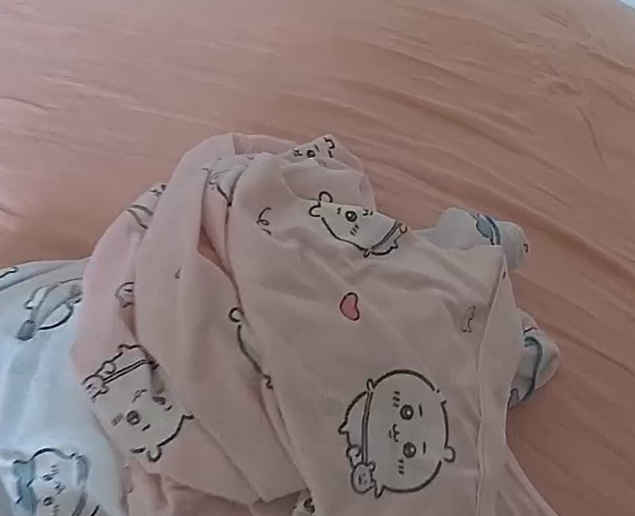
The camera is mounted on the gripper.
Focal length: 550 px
Does the photo show a pale pink garment? Answer yes or no. -> Yes.
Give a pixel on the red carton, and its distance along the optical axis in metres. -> No red carton in view.
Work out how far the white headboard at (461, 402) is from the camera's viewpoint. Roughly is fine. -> Not visible.
How far from the camera would you say the point at (336, 292) is? Roughly is fine. -> 0.18 metres.
Give the pixel coordinates of the pink bed. -> (270, 47)
